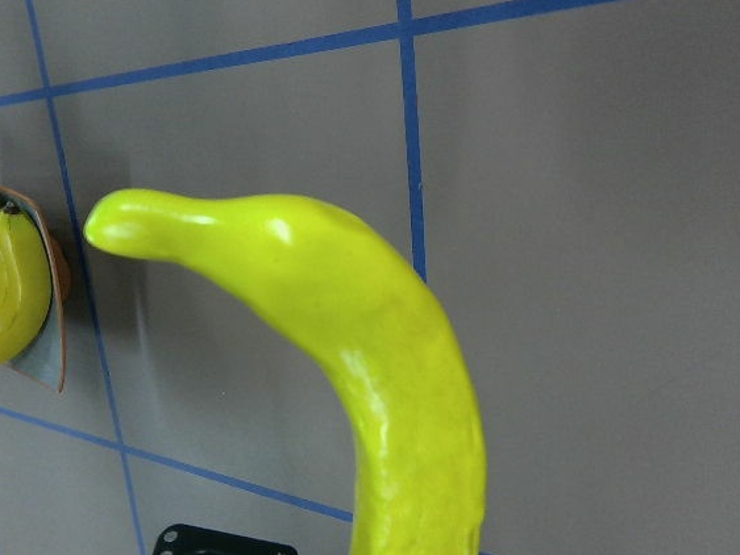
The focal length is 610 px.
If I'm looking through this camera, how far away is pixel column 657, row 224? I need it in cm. ~35.8 centimetres
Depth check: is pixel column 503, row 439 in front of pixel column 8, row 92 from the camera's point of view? Yes
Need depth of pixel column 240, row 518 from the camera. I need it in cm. ~62.9 centimetres
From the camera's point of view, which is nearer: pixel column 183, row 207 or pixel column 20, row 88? Pixel column 183, row 207
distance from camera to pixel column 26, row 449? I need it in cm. ~82.8 centimetres
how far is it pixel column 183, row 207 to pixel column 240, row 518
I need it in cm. ~56.6 centimetres
